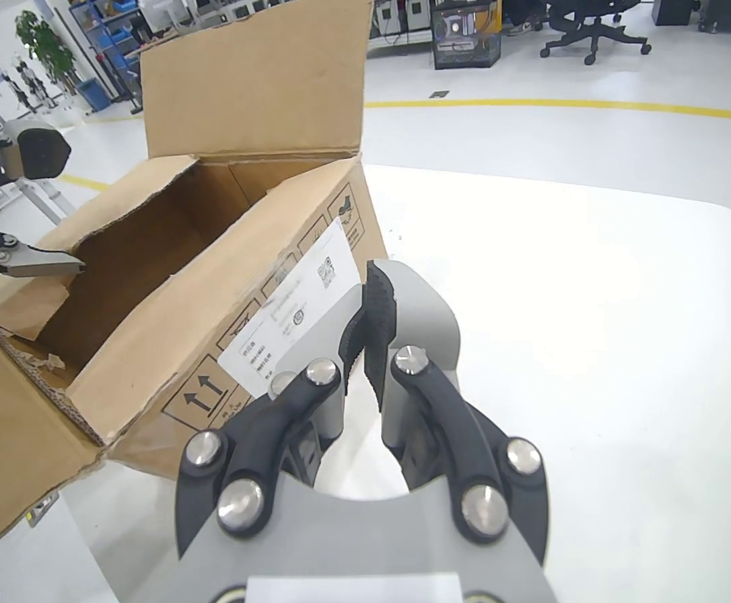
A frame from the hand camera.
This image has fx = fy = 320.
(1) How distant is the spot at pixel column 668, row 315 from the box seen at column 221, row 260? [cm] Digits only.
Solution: 36.4
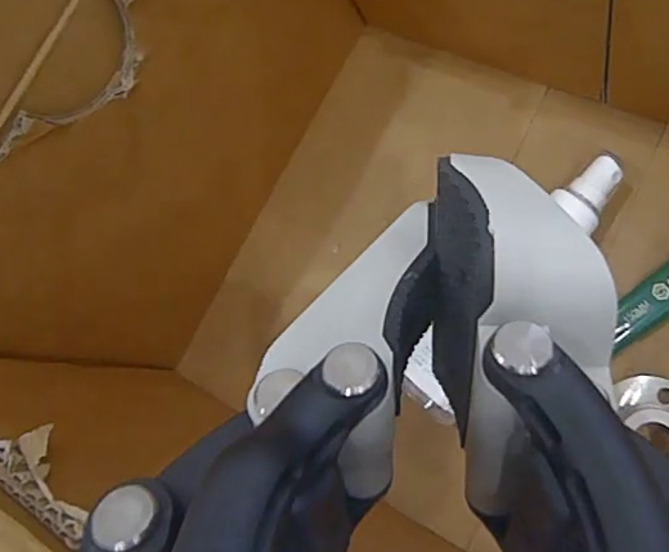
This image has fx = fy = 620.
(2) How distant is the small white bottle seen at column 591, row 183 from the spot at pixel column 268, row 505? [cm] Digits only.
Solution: 23.2
